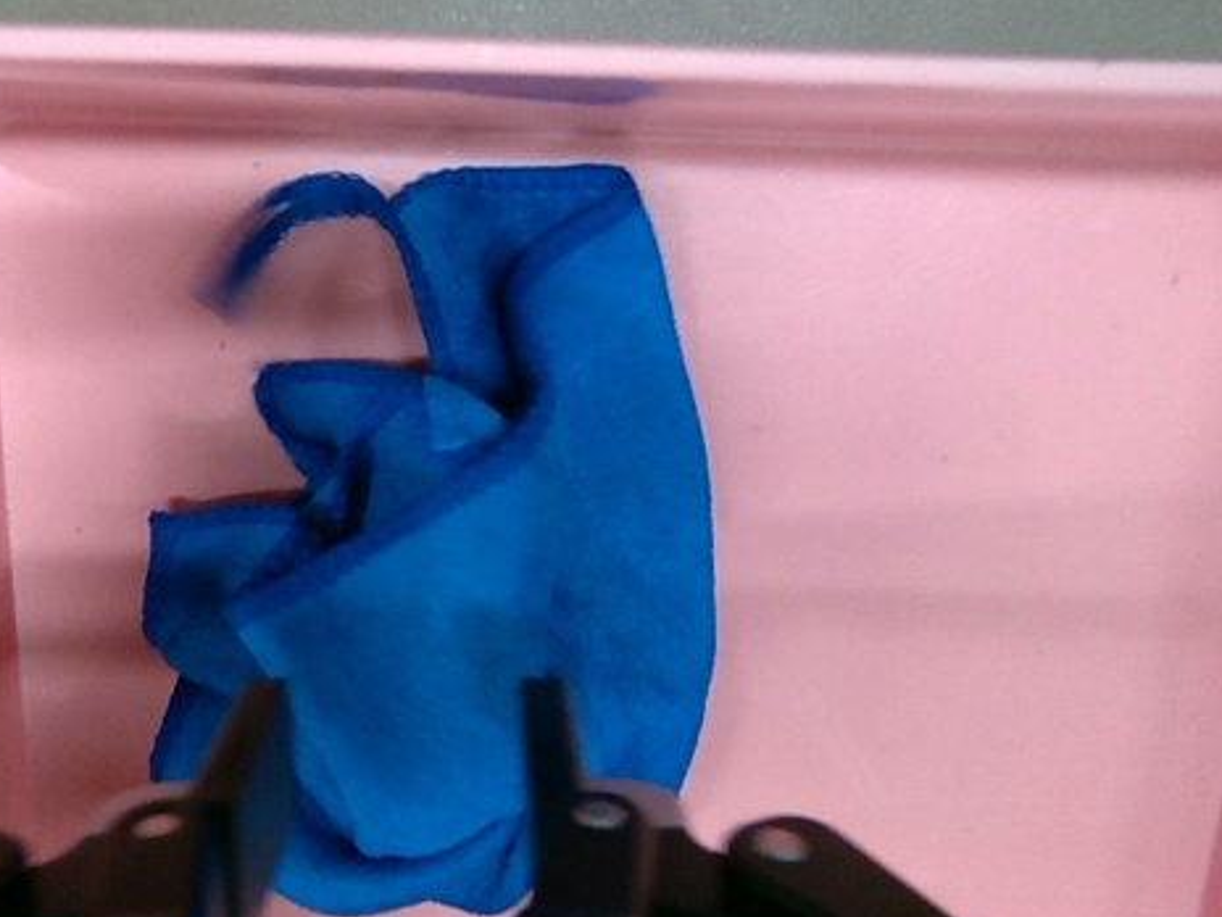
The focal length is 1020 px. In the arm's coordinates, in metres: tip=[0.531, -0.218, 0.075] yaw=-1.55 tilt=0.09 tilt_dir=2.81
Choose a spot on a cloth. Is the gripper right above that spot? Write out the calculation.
Cloth: pixel (496, 528)
Going straight down, the gripper lands at: (420, 620)
Offset right in the image ~ 0.015 m
Offset up in the image ~ 0.019 m
Image right, in the arm's axes = (cos(yaw), sin(yaw)) = (cos(-1.55), sin(-1.55)) = (0.021, -1.000)
Image up, in the arm's axes = (-sin(yaw), cos(yaw)) = (1.000, 0.021)
Move = offset right * image right + offset up * image up = 0.015 * (0.021, -1.000) + 0.019 * (1.000, 0.021) = (0.019, -0.015) m
Target = tip + move = (0.531, -0.218) + (0.019, -0.015) = (0.550, -0.233) m
Length of the move = sqrt(0.019**2 + (-0.015)**2) = 0.024 m
Lined up (within 0.02 m)? 0.024 >= 0.02, so no
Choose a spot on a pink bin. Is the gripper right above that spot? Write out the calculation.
Pink bin: pixel (994, 293)
Going straight down, the gripper lands at: (420, 620)
Offset right in the image ~ 0.127 m
Offset up in the image ~ 0.058 m
Image right, in the arm's axes = (cos(yaw), sin(yaw)) = (cos(-1.55), sin(-1.55)) = (0.021, -1.000)
Image up, in the arm's axes = (-sin(yaw), cos(yaw)) = (1.000, 0.021)
Move = offset right * image right + offset up * image up = 0.127 * (0.021, -1.000) + 0.058 * (1.000, 0.021) = (0.061, -0.126) m
Target = tip + move = (0.531, -0.218) + (0.061, -0.126) = (0.592, -0.344) m
Length of the move = sqrt(0.061**2 + (-0.126)**2) = 0.140 m
Lined up (within 0.02 m)? 0.140 >= 0.02, so no
